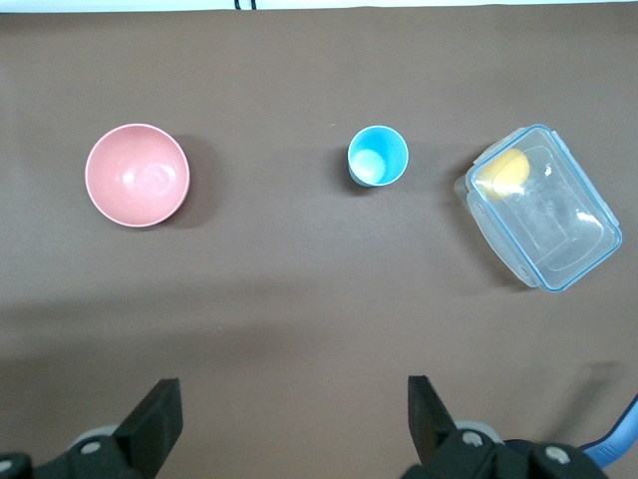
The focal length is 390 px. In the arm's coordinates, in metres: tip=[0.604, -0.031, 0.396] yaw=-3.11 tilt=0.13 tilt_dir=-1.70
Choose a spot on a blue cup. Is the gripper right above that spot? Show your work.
Blue cup: at (377, 152)
Going straight down, the gripper lands at: (306, 284)
Gap right in the picture ≈ 0.105 m
Gap up in the picture ≈ 0.191 m
Picture right, in the arm's axes = (cos(yaw), sin(yaw)) = (cos(-3.11), sin(-3.11)) = (-1.000, -0.032)
Picture up, in the arm's axes = (-sin(yaw), cos(yaw)) = (0.032, -1.000)
Move = gap right × picture right + gap up × picture up = 0.105 × (-1.000, -0.032) + 0.191 × (0.032, -1.000) = (-0.099, -0.194) m
New position = tip + move = (0.604, -0.031) + (-0.099, -0.194) = (0.505, -0.225) m
Length of the move = √((-0.099)² + (-0.194)²) = 0.218 m
Lined up (within 0.02 m)? 0.218 ≥ 0.02, so no
